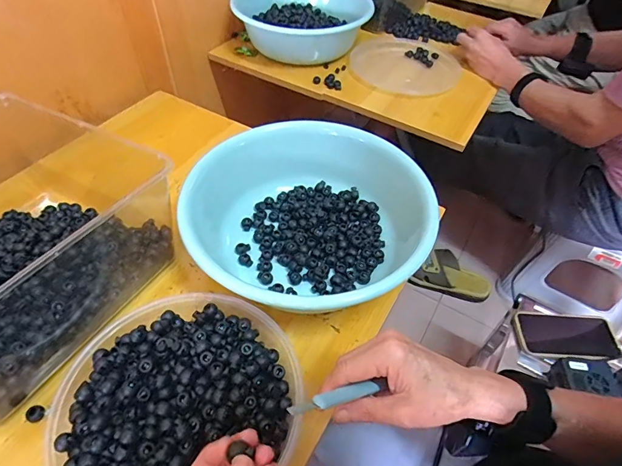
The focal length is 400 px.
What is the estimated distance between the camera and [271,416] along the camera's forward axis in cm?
39.2

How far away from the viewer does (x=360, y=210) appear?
1.870 ft

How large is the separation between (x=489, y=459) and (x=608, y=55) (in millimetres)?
909

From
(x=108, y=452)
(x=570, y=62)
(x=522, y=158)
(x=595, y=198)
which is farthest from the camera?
(x=522, y=158)

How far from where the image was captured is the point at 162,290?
49.9 cm

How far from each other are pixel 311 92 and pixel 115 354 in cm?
60.4

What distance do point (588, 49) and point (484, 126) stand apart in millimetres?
256

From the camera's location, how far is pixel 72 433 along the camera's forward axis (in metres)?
0.362

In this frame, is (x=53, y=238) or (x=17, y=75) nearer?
(x=53, y=238)

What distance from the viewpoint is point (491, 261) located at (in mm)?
1286

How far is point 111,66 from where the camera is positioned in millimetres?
708

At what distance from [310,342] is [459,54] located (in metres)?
0.733

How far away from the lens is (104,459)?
1.140 feet

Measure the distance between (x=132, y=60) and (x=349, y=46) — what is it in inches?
16.93

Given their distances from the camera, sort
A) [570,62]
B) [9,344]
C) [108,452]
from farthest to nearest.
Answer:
[570,62]
[9,344]
[108,452]

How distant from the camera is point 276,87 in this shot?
0.839 metres

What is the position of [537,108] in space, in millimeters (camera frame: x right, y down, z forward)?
(417, -229, 730)

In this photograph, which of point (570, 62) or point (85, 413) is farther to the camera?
point (570, 62)

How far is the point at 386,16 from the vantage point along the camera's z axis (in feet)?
3.128

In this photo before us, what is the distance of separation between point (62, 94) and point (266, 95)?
14.95 inches

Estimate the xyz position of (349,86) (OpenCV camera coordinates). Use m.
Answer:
(0.079, -0.301, 0.824)

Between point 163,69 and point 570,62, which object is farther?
point 570,62

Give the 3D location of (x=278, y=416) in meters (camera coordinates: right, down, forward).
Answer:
(-0.032, 0.183, 0.400)
